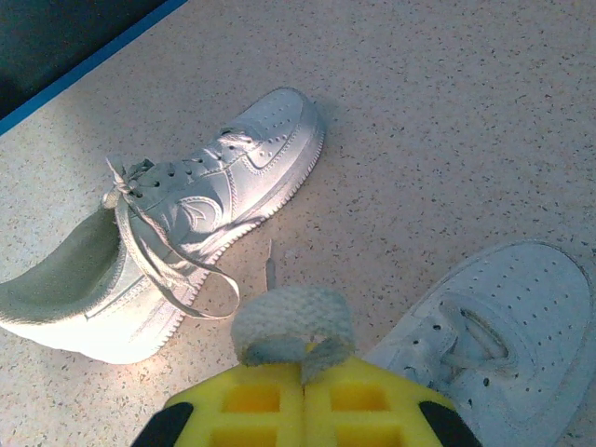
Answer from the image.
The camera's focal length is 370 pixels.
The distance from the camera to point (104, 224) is 0.260 metres.
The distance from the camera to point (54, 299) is 0.234 metres.
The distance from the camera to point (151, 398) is 0.280 metres.
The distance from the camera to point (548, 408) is 0.174 metres.
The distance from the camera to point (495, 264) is 0.202 metres.
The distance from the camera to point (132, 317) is 0.255 metres.
